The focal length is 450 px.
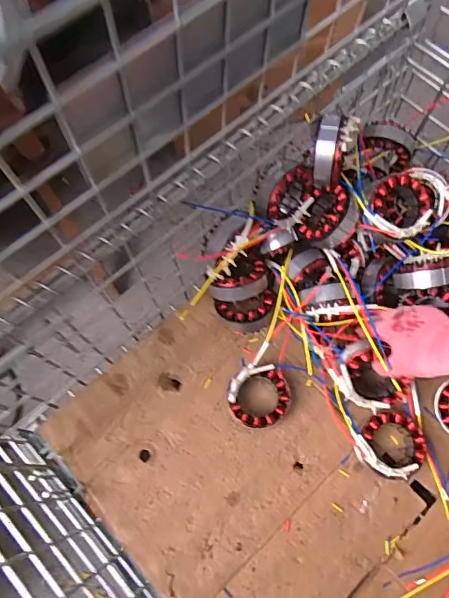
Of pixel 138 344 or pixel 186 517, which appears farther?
pixel 138 344

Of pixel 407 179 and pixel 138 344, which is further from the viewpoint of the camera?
pixel 138 344

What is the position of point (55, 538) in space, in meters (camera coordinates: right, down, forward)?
(-0.178, 0.253, 0.480)

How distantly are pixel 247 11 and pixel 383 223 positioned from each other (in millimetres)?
315

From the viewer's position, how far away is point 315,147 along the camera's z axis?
21.62 inches

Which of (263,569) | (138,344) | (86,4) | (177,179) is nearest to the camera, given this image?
(86,4)

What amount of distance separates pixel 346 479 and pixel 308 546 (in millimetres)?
98

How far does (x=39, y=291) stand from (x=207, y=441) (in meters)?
0.323

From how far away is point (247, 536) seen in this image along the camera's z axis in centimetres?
59.1

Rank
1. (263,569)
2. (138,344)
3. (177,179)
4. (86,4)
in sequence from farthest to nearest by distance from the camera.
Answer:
(138,344)
(263,569)
(177,179)
(86,4)

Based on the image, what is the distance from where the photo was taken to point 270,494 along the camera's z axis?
61.0cm

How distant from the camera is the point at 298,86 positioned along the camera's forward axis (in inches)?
20.93

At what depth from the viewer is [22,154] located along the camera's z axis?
30.5cm

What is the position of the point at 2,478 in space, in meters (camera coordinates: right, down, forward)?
(-0.236, 0.190, 0.482)

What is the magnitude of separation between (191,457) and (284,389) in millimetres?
161

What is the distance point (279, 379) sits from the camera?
2.075 feet

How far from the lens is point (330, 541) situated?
23.05 inches

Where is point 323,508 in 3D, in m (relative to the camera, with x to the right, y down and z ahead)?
(0.131, 0.277, 0.601)

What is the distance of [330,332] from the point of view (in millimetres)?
635

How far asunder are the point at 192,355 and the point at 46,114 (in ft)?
1.434

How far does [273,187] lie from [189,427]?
13.77 inches

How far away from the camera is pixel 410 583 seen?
1.762 ft
